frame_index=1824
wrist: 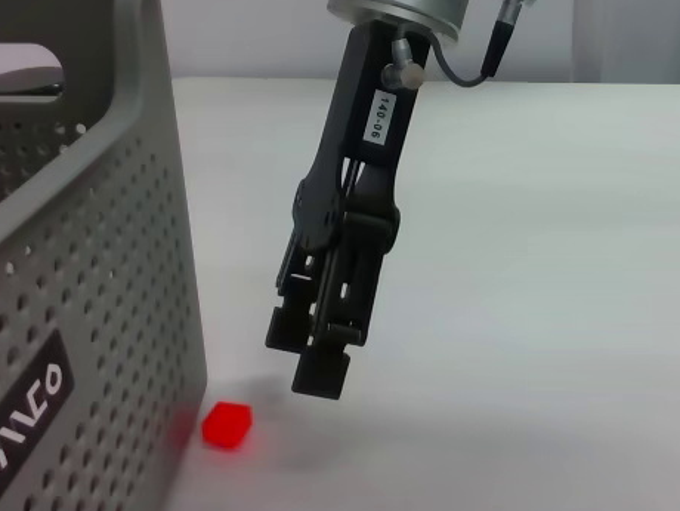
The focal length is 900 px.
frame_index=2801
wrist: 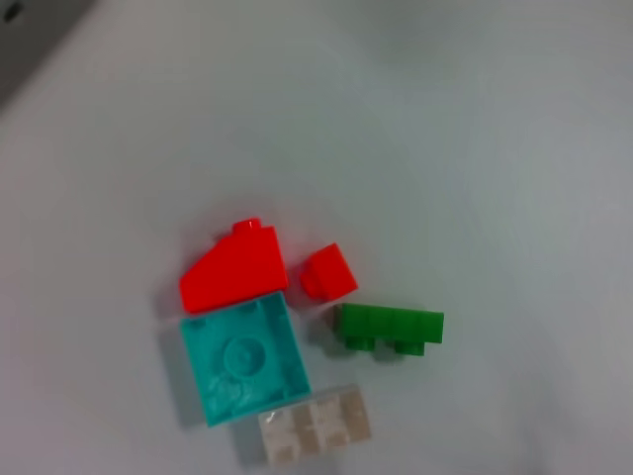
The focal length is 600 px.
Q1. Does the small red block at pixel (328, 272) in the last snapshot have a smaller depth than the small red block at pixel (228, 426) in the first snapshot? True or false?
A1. True

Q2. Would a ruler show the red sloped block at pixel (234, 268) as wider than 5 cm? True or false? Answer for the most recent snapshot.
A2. False

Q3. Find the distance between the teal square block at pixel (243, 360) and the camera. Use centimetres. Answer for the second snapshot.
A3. 18.2

